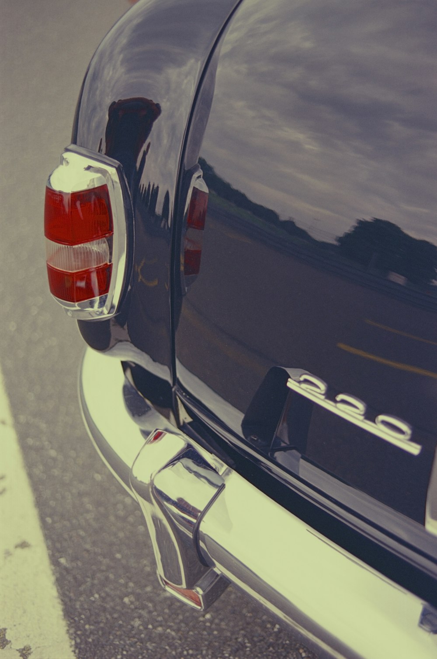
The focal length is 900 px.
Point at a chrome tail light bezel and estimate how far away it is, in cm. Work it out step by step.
Pixel: (90, 177)
Opposite edges: (90, 151), (110, 317)
Size in the image = √((110 - 90)² + (317 - 151)²) = 167 px
True size ≈ 18.9 cm
Depth = focal length · true size / size in the image = 900 · 18.9 / 167 = 101.9 cm
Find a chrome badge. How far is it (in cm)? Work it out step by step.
Pixel: (354, 411)
Opposite edges: (288, 372), (421, 447)
Size in the image = √((421 - 288)² + (447 - 372)²) = 153 px
True size ≈ 15.1 cm
Depth = focal length · true size / size in the image = 900 · 15.1 / 153 = 88.8 cm
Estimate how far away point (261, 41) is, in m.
0.943
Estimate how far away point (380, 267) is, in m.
0.851
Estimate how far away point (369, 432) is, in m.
0.886
